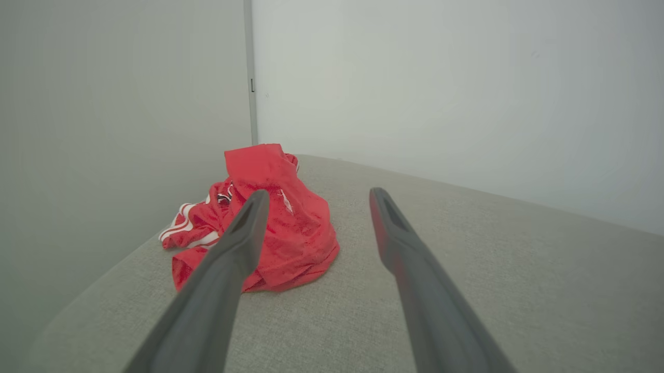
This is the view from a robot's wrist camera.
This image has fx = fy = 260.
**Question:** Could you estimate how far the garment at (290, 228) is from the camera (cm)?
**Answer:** 25.3 cm

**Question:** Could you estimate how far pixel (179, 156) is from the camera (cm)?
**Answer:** 55.7 cm

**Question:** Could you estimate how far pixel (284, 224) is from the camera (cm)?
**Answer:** 25.1 cm

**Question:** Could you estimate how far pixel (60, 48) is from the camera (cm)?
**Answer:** 33.3 cm

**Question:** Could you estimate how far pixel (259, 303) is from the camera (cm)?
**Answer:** 23.3 cm

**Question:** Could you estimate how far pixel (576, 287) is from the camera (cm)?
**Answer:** 26.4 cm

